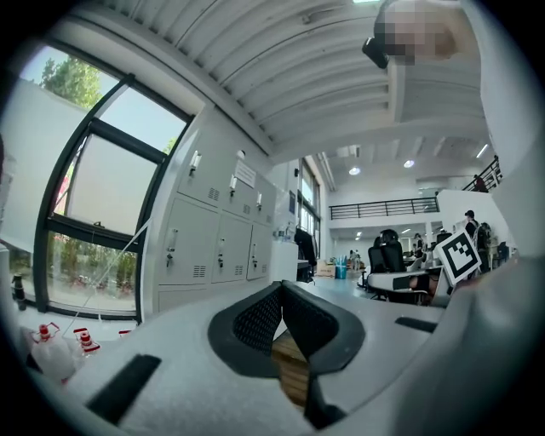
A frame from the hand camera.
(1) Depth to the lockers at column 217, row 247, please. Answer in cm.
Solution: ~73.3 centimeters
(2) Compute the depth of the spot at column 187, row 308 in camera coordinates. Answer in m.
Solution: ~0.500 meters
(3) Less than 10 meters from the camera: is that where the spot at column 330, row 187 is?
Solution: yes
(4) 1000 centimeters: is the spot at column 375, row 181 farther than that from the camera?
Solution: no
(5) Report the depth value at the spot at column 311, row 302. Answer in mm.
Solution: ~71 millimeters
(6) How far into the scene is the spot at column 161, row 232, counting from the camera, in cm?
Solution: ~47.8 centimeters
